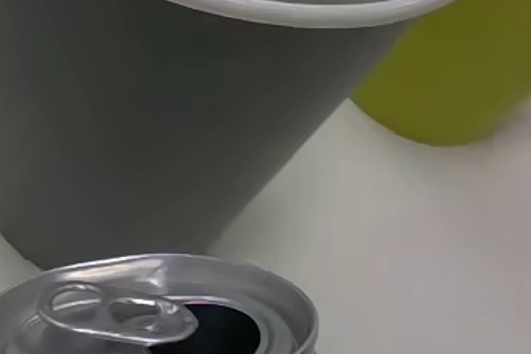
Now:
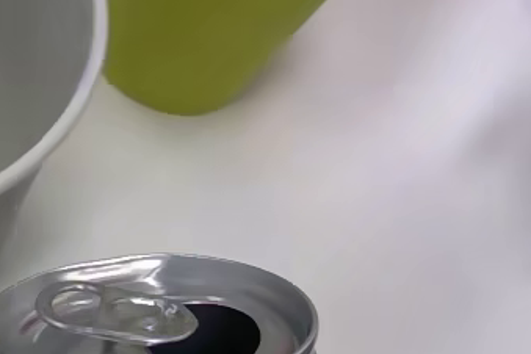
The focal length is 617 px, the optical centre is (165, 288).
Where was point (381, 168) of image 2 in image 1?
out of view
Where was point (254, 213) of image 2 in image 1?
[487, 250]
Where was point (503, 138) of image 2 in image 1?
out of view
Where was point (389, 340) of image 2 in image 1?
out of view
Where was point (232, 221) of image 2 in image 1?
[463, 252]
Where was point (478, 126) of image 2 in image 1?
out of view
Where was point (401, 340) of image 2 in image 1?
out of view
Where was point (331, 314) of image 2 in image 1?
out of view
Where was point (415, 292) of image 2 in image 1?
out of view
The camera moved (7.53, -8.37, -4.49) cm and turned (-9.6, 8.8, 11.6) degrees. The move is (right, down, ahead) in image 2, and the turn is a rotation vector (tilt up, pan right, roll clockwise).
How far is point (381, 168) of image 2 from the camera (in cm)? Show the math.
Same point in image 1: out of view, so can't triangulate
Depth by eye ≈ 57.8 cm
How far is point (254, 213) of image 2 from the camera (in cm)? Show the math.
Same point in image 1: (487, 250)
Lens distortion: small
With the camera's turn undone = (487, 250) rotated by (9.6, -8.8, -11.6) degrees = (359, 97)
Disparity in y = 97 − 213 = -116 px
Pixels from centre = 97 − 288 = -191 px
Depth = (focal length × move down − pixels from centre × move ahead) / disparity = (617 × (-8.37) − (-191) × (-4.49)) / (-116) = (-5164.29 − 857.59) / (-116) = -6021.88 / (-116) = 51.9 cm
